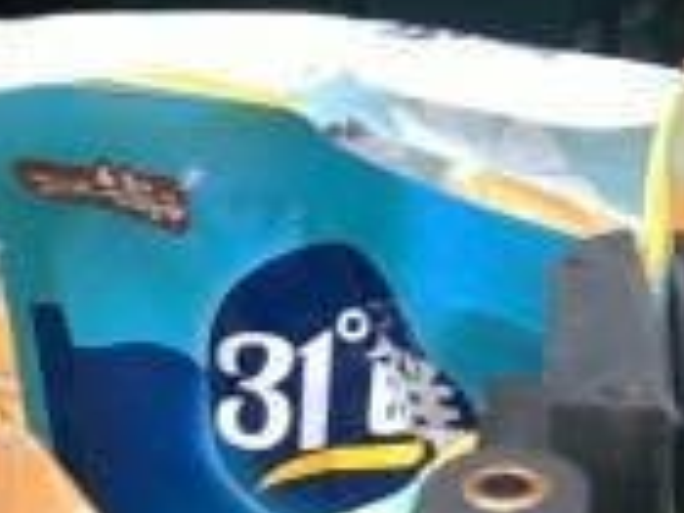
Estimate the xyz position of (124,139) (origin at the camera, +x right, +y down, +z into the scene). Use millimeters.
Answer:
(-39, -22, 210)

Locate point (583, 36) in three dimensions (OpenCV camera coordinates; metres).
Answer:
(0.416, -0.378, 1.777)

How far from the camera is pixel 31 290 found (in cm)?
23.2

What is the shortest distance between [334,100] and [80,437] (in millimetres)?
95

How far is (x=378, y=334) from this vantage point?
0.200 metres

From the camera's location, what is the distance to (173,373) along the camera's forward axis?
220mm

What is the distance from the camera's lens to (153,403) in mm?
223

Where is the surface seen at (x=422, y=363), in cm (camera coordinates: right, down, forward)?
(1.5, 2.0, 19.6)

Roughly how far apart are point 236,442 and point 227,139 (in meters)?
0.060

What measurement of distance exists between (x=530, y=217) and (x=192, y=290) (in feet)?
0.240

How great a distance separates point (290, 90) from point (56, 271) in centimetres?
6.8

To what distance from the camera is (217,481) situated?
219 millimetres

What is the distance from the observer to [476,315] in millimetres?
183

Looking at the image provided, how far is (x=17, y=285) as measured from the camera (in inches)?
9.09

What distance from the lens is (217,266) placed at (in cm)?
21.1

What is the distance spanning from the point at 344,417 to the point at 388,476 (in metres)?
0.014

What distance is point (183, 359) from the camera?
219 millimetres
